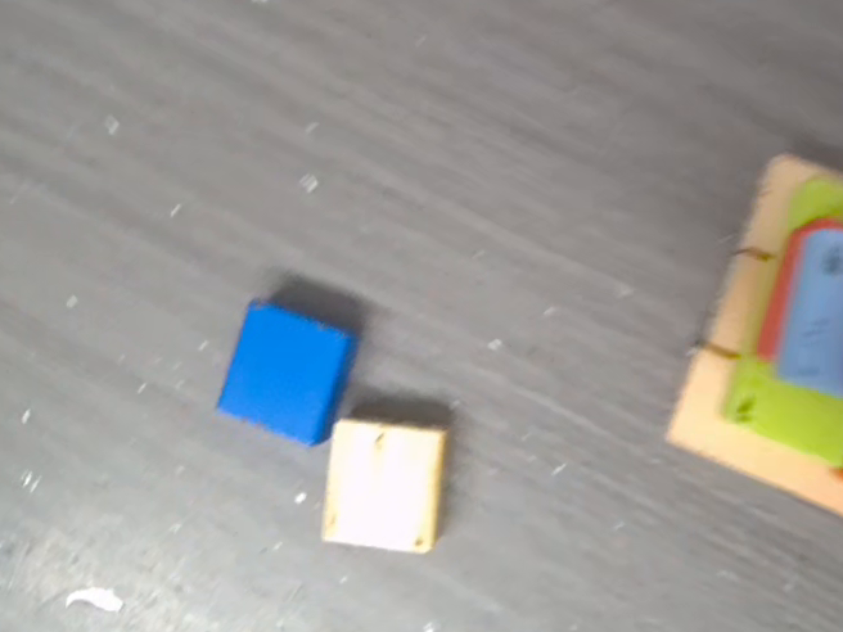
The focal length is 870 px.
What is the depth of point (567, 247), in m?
0.24
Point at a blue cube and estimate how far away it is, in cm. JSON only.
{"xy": [289, 352], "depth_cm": 22.9}
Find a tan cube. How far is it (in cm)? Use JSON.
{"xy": [384, 459], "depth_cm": 22.9}
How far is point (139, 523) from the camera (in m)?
0.25
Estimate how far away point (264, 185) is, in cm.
24.8
